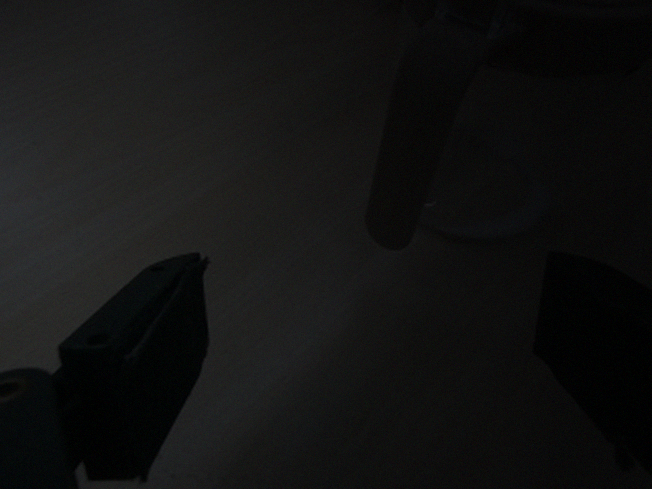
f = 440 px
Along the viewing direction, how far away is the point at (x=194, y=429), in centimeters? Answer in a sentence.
In this image, the depth of the point at (x=194, y=429) is roughly 13.0 cm.
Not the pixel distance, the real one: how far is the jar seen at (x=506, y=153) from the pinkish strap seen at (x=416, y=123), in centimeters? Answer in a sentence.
The 3D distance between the jar seen at (x=506, y=153) and the pinkish strap seen at (x=416, y=123) comes to 6.4 cm.
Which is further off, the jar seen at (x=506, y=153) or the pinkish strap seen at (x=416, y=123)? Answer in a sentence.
Depth comparison of the jar seen at (x=506, y=153) and the pinkish strap seen at (x=416, y=123): the farther is the jar.
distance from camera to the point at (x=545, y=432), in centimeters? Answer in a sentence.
Measured from the camera, the point at (x=545, y=432) is 13.3 cm away.
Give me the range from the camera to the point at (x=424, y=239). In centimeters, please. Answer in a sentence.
The camera sees the point at (x=424, y=239) at a depth of 17.9 cm.
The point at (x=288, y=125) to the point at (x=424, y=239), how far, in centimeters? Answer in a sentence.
The estimated distance from the point at (x=424, y=239) to the point at (x=288, y=125) is 9.3 cm.
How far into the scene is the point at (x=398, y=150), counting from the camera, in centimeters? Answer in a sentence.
The range from the camera to the point at (x=398, y=150) is 11.9 cm.
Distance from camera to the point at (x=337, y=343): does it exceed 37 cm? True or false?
False
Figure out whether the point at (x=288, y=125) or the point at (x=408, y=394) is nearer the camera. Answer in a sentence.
In this photo, of the point at (x=408, y=394) and the point at (x=288, y=125), the one closer to the camera is the point at (x=408, y=394).
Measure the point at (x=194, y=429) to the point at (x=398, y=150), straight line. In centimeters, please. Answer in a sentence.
The Euclidean distance from the point at (x=194, y=429) to the point at (x=398, y=150) measures 9.9 cm.
